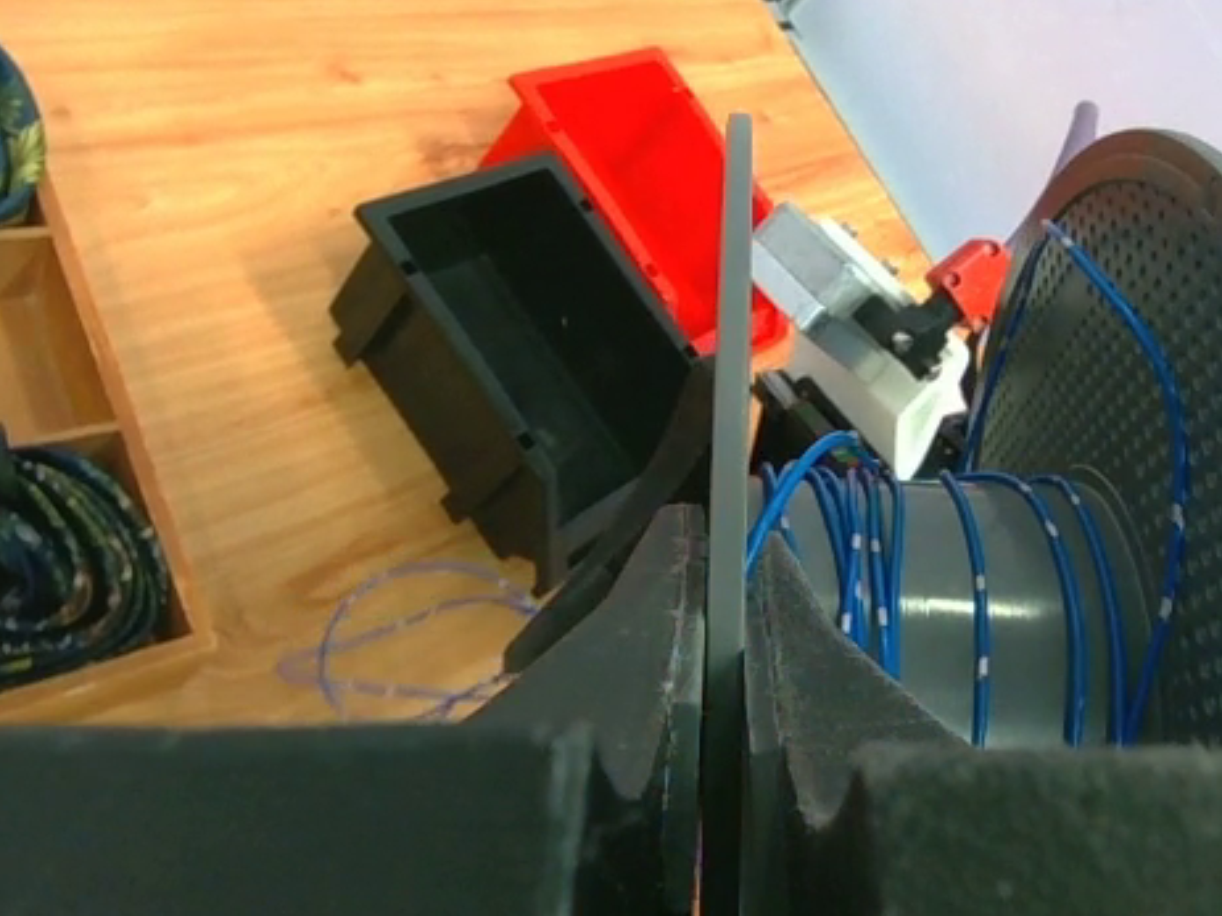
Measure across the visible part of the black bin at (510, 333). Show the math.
Real size ≈ 13.1 cm
Edge pixels: (409, 428), (637, 270)
Size in the image = √((637 - 409)² + (428 - 270)²) = 277 px
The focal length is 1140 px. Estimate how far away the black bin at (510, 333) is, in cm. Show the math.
Depth = focal length × real size / size in the image = 1140 × 13.1 / 277 = 53.9 cm
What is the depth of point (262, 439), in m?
0.491
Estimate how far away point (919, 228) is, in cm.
96.9
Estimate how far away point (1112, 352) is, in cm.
17.9
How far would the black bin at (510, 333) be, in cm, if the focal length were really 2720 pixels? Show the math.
Depth = focal length × real size / size in the image = 2720 × 13.1 / 277 = 128.6 cm
